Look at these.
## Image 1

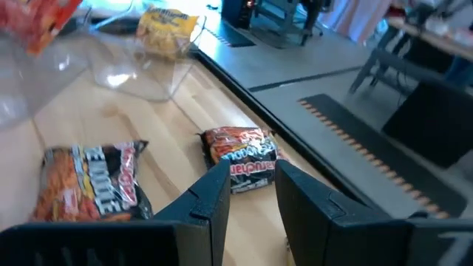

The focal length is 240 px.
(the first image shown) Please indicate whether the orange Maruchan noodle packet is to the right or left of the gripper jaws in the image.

left

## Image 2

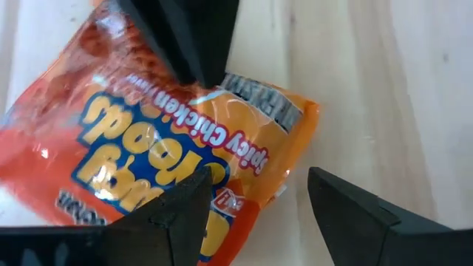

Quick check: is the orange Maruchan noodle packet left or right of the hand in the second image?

left

